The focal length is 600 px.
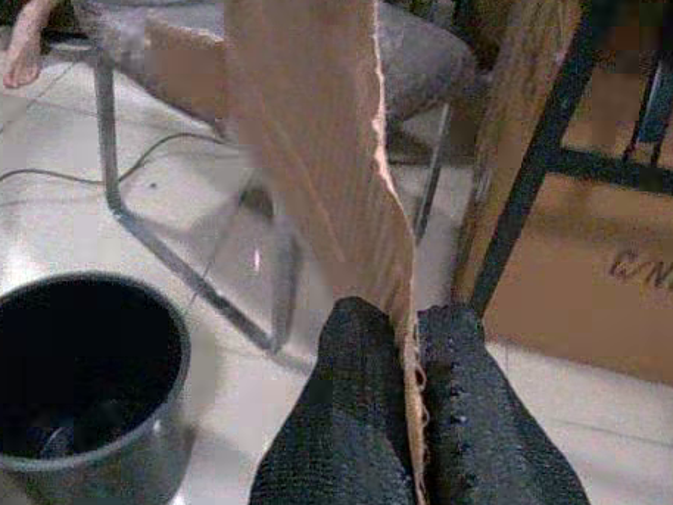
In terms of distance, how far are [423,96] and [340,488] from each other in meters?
0.826

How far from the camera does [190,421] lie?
2.892 ft

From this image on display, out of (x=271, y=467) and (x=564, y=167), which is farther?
(x=564, y=167)

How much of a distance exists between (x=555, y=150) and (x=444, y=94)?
12.19 inches

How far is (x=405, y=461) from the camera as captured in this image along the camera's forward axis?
0.062 meters

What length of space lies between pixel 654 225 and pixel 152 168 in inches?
37.35

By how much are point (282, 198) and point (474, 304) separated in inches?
24.53

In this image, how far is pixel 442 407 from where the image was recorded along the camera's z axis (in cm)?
6.8

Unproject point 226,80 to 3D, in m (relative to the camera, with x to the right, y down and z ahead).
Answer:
(-0.030, -0.047, 0.165)

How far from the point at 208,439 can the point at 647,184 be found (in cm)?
66.3

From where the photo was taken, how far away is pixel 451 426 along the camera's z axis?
6.5 centimetres

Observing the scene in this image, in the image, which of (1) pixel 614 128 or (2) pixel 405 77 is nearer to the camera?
(1) pixel 614 128

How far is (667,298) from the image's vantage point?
86.2 cm

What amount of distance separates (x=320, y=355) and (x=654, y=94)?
60.5 cm

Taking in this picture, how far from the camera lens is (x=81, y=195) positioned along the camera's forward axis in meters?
1.185

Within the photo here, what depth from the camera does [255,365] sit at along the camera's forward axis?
95.7cm

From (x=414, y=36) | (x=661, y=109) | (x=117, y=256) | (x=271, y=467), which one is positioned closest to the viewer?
(x=271, y=467)

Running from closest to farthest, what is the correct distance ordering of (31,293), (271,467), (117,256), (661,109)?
(271,467) < (661,109) < (31,293) < (117,256)

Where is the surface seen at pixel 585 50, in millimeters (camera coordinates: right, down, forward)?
(220, -178, 527)

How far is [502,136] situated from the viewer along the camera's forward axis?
94.7 centimetres

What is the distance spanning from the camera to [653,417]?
0.954 m

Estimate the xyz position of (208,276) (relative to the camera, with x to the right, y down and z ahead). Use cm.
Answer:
(-23.0, 4.3, 107.5)

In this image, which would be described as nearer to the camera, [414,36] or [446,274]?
[414,36]
